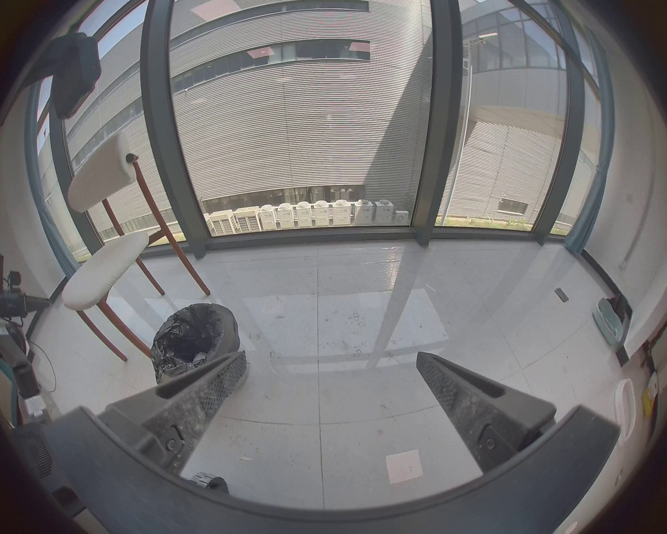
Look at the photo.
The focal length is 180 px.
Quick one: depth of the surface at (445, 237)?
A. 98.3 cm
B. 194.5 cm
A. 98.3 cm
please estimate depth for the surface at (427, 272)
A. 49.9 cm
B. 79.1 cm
B. 79.1 cm
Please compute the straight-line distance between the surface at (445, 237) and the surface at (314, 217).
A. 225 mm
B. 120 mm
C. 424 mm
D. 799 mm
D. 799 mm
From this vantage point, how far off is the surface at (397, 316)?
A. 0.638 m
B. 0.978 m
A. 0.638 m
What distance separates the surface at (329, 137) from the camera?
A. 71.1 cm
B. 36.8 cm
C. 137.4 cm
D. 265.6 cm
A. 71.1 cm
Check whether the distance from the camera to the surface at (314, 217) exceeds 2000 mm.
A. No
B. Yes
A. No
